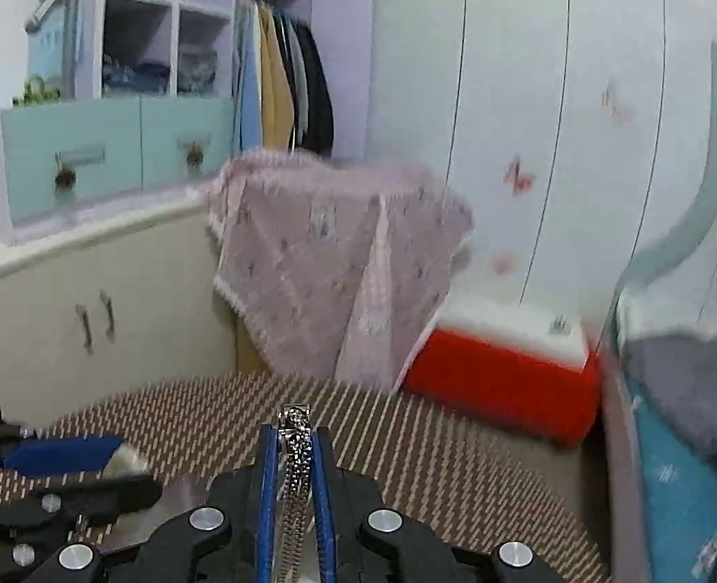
Prompt: distance camera pixel [324, 487]
Response: 8.8 centimetres

Prompt: How far from the camera would you say pixel [172, 429] is?
Response: 36.2 centimetres

Prompt: Find the distance between pixel [434, 440] and the camera.
Response: 39.5 centimetres

